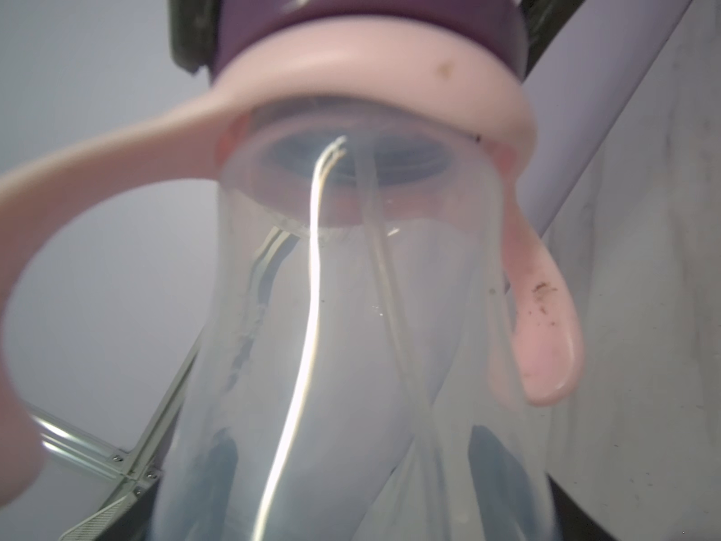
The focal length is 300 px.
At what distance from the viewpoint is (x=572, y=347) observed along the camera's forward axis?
0.294 ft

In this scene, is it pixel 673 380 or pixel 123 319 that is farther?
pixel 123 319

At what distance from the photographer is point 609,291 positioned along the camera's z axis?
0.361 m

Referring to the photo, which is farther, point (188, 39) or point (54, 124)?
point (54, 124)

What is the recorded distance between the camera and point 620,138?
1.565 feet

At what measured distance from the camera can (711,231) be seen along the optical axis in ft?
0.981

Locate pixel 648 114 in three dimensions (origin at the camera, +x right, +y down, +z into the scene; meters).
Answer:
(0.426, -0.217, 0.451)

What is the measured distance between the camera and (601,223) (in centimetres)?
42.4

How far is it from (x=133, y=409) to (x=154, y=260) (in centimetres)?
24.4

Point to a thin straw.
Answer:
(307,351)

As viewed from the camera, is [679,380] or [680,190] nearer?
[679,380]

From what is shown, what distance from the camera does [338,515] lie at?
6.1cm

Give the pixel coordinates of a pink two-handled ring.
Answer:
(376, 61)

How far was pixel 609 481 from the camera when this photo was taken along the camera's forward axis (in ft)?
0.883

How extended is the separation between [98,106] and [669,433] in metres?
0.764

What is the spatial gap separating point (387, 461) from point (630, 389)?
0.311m

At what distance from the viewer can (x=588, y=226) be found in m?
0.442

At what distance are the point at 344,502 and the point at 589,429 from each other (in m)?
0.347

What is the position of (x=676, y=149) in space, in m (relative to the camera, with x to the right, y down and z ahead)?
(0.392, -0.140, 0.379)
